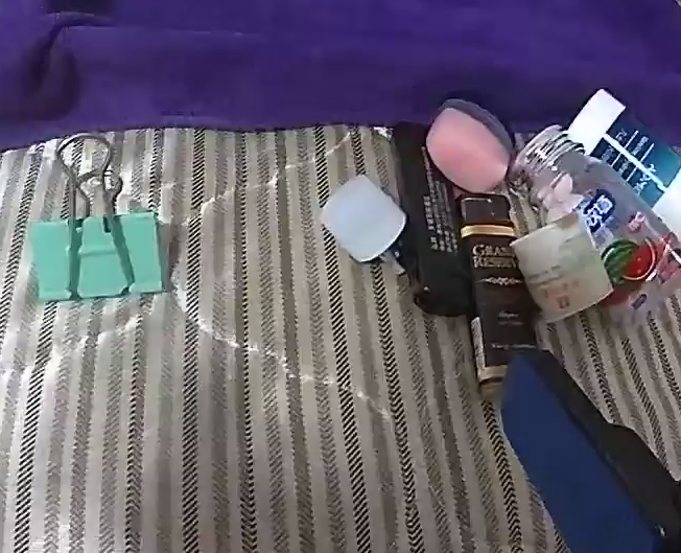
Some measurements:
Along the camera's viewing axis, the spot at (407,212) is 22.8 cm out.
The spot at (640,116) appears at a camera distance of 27.2 cm.
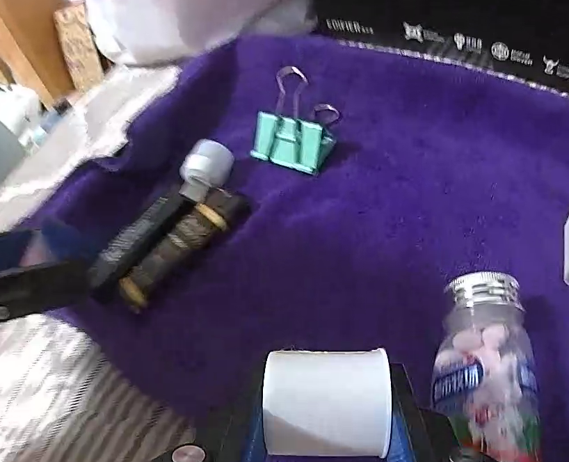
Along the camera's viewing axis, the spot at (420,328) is 16.3 cm out.
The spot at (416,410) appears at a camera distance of 8.7 cm.
